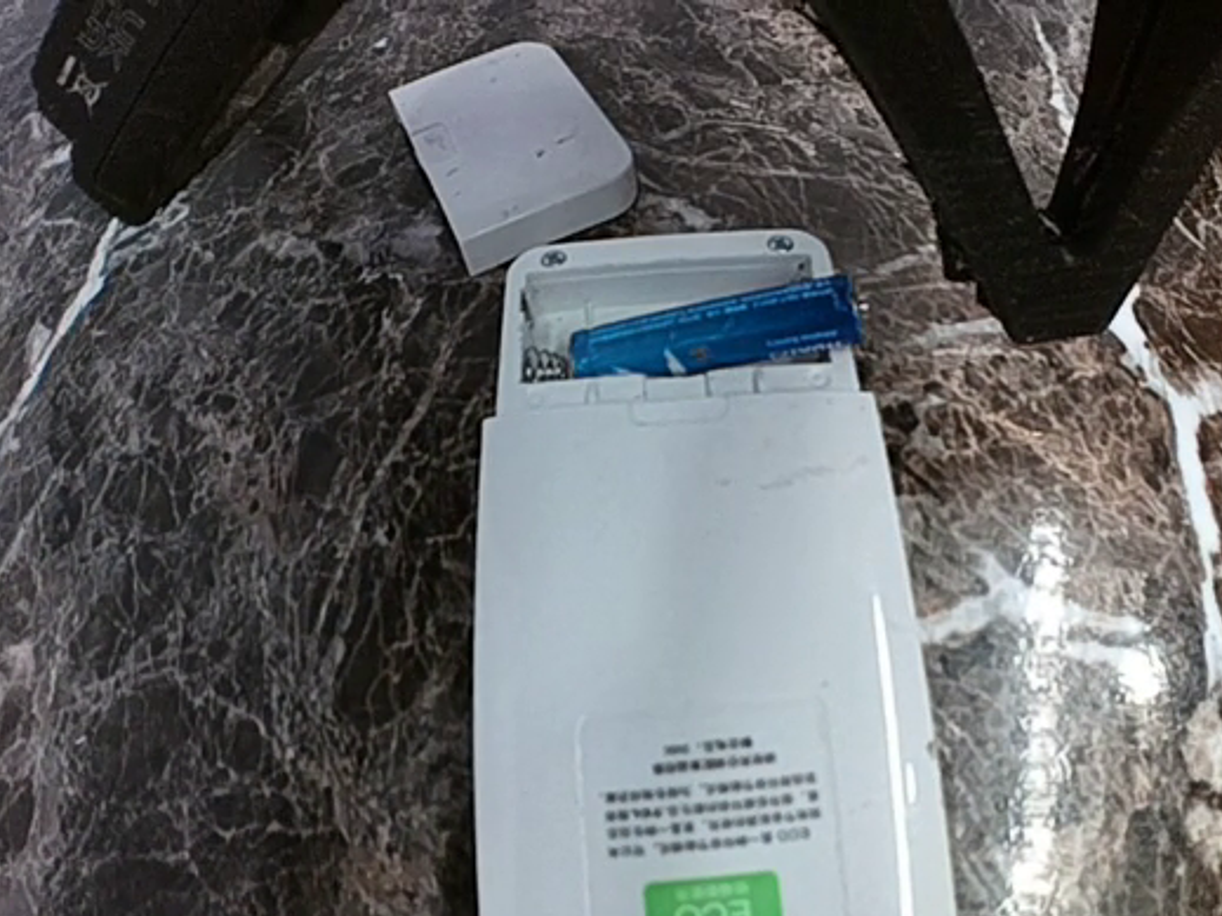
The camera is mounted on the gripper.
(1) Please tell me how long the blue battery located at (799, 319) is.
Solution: Roughly 1.6 inches at its longest.
